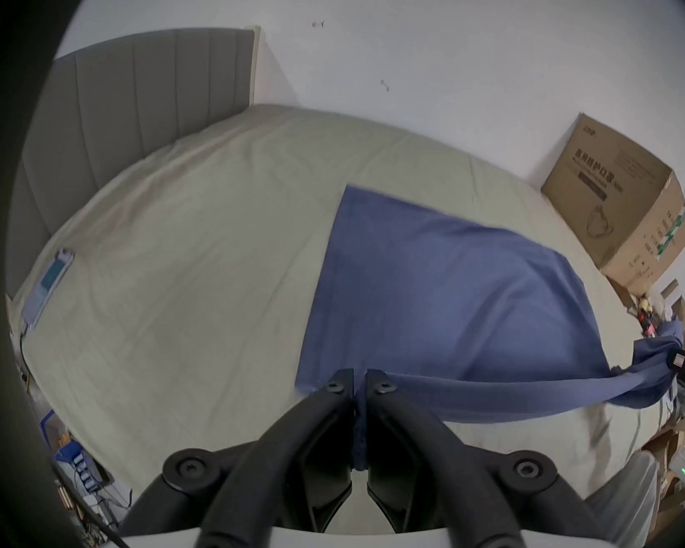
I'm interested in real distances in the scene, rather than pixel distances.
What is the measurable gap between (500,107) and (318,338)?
1150 mm

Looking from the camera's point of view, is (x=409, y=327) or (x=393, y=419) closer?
(x=393, y=419)

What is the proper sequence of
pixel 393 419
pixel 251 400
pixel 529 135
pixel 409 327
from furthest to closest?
1. pixel 529 135
2. pixel 409 327
3. pixel 251 400
4. pixel 393 419

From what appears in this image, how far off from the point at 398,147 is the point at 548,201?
796 millimetres

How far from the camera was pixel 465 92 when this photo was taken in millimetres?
703

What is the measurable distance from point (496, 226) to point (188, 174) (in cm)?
69.2

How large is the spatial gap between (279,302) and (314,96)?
39.39 inches

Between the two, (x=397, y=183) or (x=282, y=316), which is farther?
(x=397, y=183)

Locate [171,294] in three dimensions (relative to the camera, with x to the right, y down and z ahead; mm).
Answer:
(-206, 25, 239)

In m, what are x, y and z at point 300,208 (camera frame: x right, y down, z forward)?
(-0.069, -0.106, 0.375)

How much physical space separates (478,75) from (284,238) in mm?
1034

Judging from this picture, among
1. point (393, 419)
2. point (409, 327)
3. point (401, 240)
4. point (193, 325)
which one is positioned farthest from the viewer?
point (401, 240)

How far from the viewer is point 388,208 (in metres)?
0.413

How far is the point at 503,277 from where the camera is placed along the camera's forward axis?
13.83 inches

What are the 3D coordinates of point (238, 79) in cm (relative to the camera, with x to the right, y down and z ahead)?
(-43.5, -76.7, 67.6)

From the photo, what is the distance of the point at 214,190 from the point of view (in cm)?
37.4

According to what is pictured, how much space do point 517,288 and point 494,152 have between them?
88.7 cm

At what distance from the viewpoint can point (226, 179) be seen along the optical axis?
404mm

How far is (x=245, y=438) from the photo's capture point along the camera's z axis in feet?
0.541

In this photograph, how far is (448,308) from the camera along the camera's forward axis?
0.292 meters

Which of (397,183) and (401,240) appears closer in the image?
(401,240)

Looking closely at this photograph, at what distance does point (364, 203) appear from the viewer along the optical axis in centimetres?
41.2

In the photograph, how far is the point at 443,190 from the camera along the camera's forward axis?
520 mm
